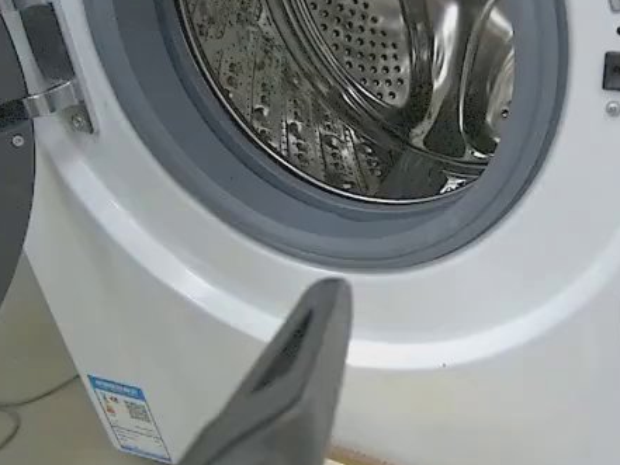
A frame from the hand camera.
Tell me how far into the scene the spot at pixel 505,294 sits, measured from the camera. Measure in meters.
0.473 m
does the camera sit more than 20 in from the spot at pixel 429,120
Yes
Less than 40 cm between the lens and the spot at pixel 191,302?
No
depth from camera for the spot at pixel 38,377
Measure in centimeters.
102.3 cm
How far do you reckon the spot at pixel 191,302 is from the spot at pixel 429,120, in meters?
0.401 m
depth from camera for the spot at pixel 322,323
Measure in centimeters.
10.3 cm
